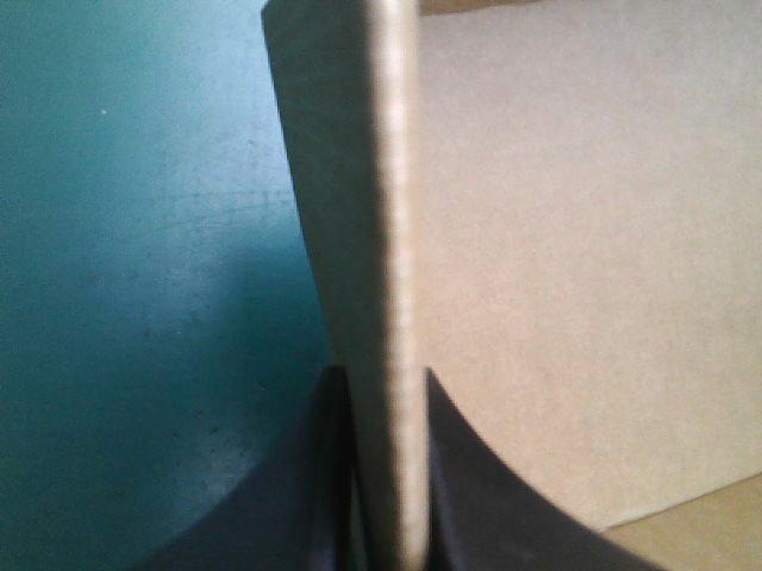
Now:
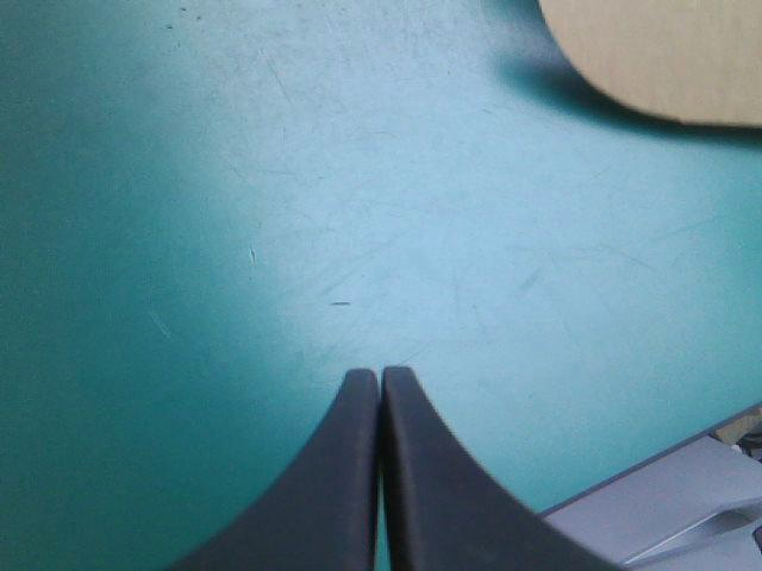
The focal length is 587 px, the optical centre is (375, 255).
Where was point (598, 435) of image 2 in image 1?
out of view
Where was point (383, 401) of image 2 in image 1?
on the gripper
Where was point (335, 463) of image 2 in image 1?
on the gripper
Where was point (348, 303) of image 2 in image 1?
out of view
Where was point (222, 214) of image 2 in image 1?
out of view
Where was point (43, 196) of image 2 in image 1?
out of view
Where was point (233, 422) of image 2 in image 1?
out of view
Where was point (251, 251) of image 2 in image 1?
out of view
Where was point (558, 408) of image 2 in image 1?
out of view
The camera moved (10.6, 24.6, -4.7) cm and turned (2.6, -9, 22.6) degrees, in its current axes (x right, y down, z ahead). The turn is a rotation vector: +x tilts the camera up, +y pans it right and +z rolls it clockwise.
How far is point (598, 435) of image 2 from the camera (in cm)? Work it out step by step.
In image 1: out of view, so can't triangulate
Depth by eye ≈ 29.5 cm
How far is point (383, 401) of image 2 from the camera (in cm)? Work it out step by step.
In image 1: it moves with the camera, so can't triangulate
Depth by eye ≈ 10.0 cm
